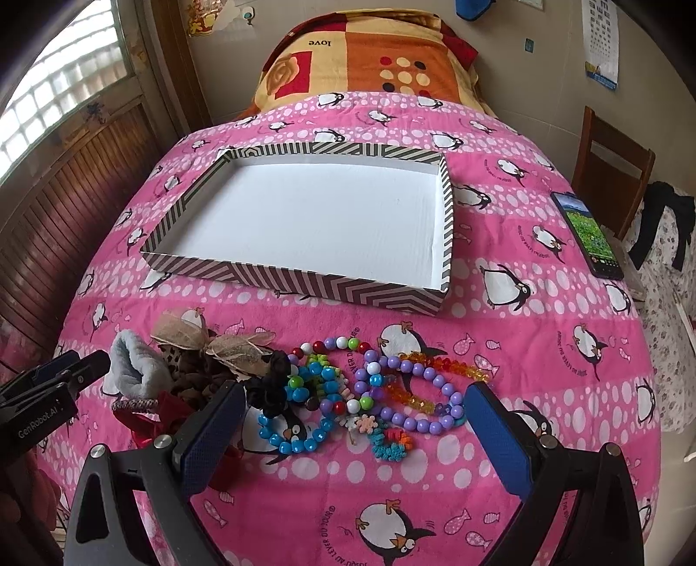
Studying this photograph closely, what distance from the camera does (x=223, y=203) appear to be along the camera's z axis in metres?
0.317

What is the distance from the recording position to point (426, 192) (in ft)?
0.977

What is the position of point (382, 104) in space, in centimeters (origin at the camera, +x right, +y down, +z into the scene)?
(6.0, -38.7, 39.7)

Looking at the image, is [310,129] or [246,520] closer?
[246,520]

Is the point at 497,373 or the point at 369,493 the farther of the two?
the point at 497,373

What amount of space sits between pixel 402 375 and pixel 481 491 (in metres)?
0.109

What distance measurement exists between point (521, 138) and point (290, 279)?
0.529 m

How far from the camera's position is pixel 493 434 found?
0.262ft

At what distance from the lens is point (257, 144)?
1.269 ft

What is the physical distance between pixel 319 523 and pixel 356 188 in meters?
0.340

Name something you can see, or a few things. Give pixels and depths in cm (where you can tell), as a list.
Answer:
- black scrunchie (269, 382): 15.0 cm
- pale blue fluffy scrunchie (129, 366): 16.2 cm
- beige ribbon bow (208, 339): 19.0 cm
- wooden chair (609, 169)
- folded orange blanket (369, 60)
- empty white box (305, 217): 28.4 cm

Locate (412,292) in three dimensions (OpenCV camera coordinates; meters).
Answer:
(0.044, -0.012, 0.189)

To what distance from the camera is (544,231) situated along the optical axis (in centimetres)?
26.2

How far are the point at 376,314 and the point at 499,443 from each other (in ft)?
0.506

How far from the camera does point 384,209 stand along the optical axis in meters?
0.284

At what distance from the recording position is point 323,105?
40.6cm

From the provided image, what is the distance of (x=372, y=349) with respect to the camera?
0.644ft

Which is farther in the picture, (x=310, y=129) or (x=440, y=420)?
(x=310, y=129)
